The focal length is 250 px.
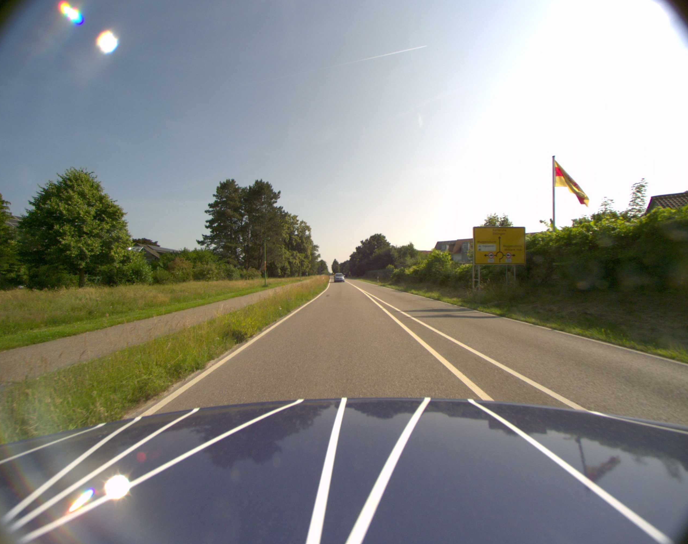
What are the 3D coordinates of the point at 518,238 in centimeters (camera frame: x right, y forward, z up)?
(799, 1132, 154)

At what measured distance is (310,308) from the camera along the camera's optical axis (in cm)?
1186

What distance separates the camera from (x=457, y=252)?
6129cm

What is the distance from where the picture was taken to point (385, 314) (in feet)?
33.4

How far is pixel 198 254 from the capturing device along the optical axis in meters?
38.3

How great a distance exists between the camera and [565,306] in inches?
356

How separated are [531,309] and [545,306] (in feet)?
1.72

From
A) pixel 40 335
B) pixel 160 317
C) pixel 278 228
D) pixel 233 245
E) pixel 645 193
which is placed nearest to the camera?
pixel 40 335

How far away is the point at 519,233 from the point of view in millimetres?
11317

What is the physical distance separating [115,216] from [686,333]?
2485cm

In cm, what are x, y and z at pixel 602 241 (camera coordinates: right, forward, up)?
(927, 883, 107)

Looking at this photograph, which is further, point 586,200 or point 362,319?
point 586,200

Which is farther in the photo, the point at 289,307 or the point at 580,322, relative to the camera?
the point at 289,307

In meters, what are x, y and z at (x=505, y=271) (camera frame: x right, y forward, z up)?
(8.55, 13.04, 0.03)

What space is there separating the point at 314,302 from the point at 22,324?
1017 cm

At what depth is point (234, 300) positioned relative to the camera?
15.2 m

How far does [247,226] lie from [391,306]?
39.7 metres

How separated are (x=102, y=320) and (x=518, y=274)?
17375 mm

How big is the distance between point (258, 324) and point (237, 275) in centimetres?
3115

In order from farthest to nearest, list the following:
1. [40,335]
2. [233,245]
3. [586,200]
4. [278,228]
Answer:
1. [278,228]
2. [233,245]
3. [586,200]
4. [40,335]

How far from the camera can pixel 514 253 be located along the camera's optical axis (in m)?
11.3

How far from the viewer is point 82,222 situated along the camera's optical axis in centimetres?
1402

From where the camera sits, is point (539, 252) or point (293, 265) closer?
point (539, 252)
